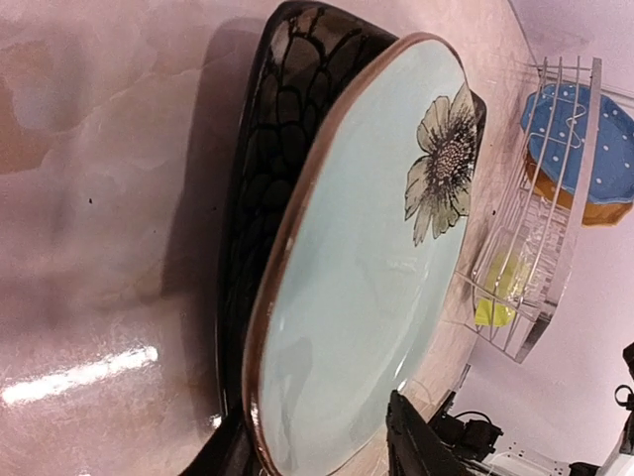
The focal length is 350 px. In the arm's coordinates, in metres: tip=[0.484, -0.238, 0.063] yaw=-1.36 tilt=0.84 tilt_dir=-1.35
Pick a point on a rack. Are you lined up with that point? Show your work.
Rack: at (531, 238)
Spot straight below the gripper: (218, 335)
Gap right in the image: about 0.344 m
Gap up in the image: about -0.068 m (as if seen from straight overhead; perspective puts the point's pixel above the landing spot)
Image right, in the arm's axes = (cos(yaw), sin(yaw)) = (cos(-1.36), sin(-1.36)) = (0.209, -0.978)
Image up, in the arm's axes = (-sin(yaw), cos(yaw)) = (0.978, 0.209)
Move = gap right * image right + gap up * image up = 0.344 * (0.209, -0.978) + (-0.068) * (0.978, 0.209) = (0.005, -0.351) m
Goal = tip + move = (0.484, -0.238) + (0.005, -0.351) = (0.489, -0.589) m
Distance to move = sqrt(0.005^2 + (-0.351)^2) = 0.351 m
Lined up (within 0.02 m)? 0.351 >= 0.02, so no
